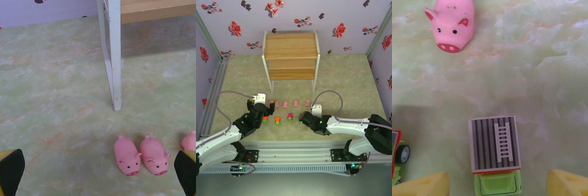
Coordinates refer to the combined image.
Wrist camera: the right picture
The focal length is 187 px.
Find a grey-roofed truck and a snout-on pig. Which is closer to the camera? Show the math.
Grey-roofed truck: pixel (493, 155), depth ≈ 10.0 cm
Snout-on pig: pixel (451, 20), depth ≈ 12.9 cm
Compare the depths: 10.0 < 12.9
Closer to the camera: grey-roofed truck
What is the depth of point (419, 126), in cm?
13.8
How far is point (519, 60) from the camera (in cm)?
14.9
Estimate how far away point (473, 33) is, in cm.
15.5
